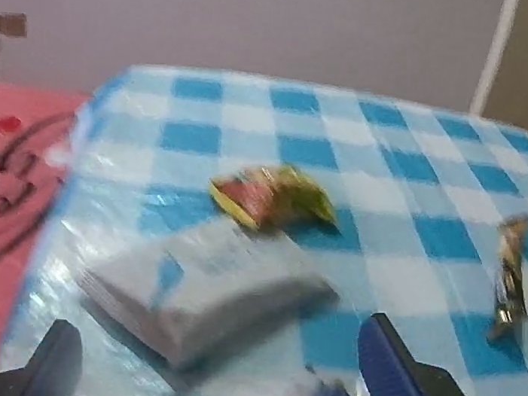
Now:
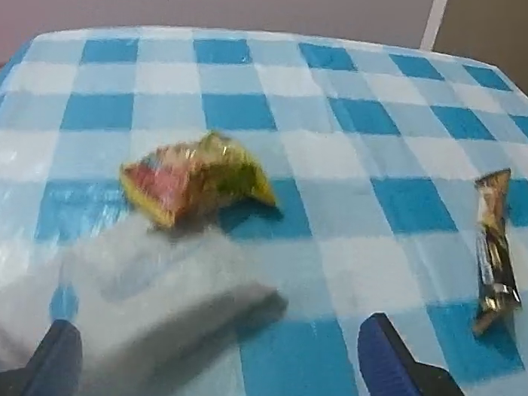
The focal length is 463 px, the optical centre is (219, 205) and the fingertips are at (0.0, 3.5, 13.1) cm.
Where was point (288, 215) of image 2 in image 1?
[344, 233]
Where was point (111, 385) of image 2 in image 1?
[200, 336]
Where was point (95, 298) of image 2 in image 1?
[195, 271]
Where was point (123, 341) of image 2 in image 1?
[215, 304]
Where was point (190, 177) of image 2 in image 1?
[272, 191]
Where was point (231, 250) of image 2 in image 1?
[299, 252]
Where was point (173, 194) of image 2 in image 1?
[257, 203]
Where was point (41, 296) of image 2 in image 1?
[149, 266]
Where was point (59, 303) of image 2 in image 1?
[166, 272]
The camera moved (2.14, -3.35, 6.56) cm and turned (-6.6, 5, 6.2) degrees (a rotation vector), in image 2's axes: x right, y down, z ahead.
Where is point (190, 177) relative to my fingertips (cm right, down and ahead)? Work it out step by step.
Same point in image 1: (272, 191)
Lens distortion: small
With the camera's turn undone = (272, 191) rotated by (6.6, -5, -6.2) degrees = (227, 134)
Disparity in y = 134 − 177 = -43 px
Pixels from centre = 134 − 205 = -71 px
Depth = (focal length × move down − pixels from centre × move ahead) / disparity = (463 × (-3.35) − (-71) × 6.56) / (-43) = (-1551.05 − (-465.76)) / (-43) = -1085.29 / (-43) = 25.2 cm
Right of the camera = (x − centre x) × depth / focal length = (190 − 219) × 25.2 / 463 = -1.6 cm
Down from the camera = (y − centre y) × depth / focal length = (177 − 205) × 25.2 / 463 = -1.5 cm
From the fingertips = (right, down, depth) − fingertips = (-1.6, -1.5, 25.2) − (0.0, 3.5, 13.1) = (-1.6, -5.0, 12.1) cm
Between the fingers? no
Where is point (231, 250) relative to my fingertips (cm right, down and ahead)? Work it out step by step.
Same point in image 1: (299, 252)
Lens distortion: small
With the camera's turn undone = (299, 252) rotated by (6.6, -5, -6.2) degrees = (259, 192)
Disparity in y = 192 − 250 = -58 px
Pixels from centre = 192 − 205 = -13 px
Depth = (focal length × move down − pixels from centre × move ahead) / disparity = (463 × (-3.35) − (-13) × 6.56) / (-58) = (-1551.05 − (-85.28)) / (-58) = -1465.77 / (-58) = 25.3 cm
Right of the camera = (x − centre x) × depth / focal length = (231 − 219) × 25.3 / 463 = 0.7 cm
Down from the camera = (y − centre y) × depth / focal length = (250 − 205) × 25.3 / 463 = 2.5 cm
From the fingertips = (right, down, depth) − fingertips = (0.7, 2.5, 25.3) − (0.0, 3.5, 13.1) = (0.7, -1.0, 12.2) cm
Between the fingers? no
